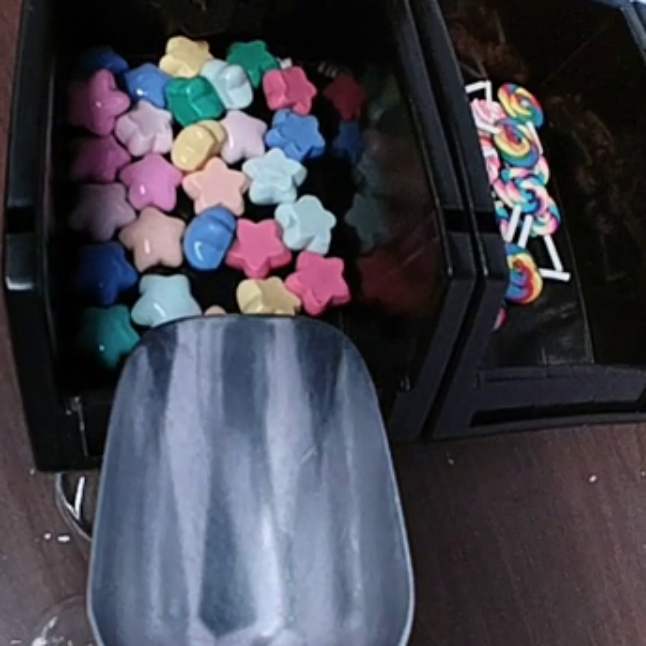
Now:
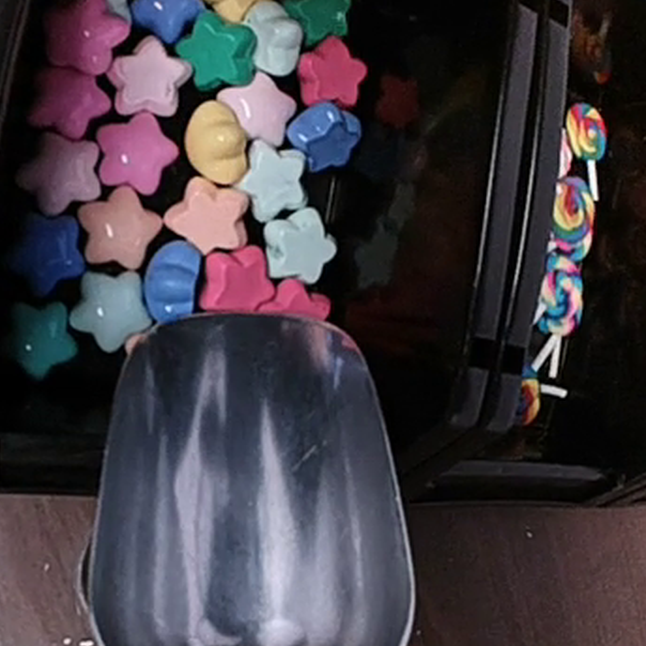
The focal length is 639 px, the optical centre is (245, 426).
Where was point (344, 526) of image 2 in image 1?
moved
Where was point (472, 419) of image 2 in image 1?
moved
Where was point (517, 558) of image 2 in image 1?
[441, 482]
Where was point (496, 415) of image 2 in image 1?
moved
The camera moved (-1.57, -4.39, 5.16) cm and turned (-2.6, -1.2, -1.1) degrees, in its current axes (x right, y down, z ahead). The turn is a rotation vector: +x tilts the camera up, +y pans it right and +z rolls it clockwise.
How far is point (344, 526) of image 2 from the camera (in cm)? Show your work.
Same point in image 1: it moved, so can't triangulate
Depth by eye ≈ 10.9 cm
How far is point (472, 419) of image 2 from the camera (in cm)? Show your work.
Same point in image 1: it moved, so can't triangulate
Depth by eye ≈ 14.2 cm
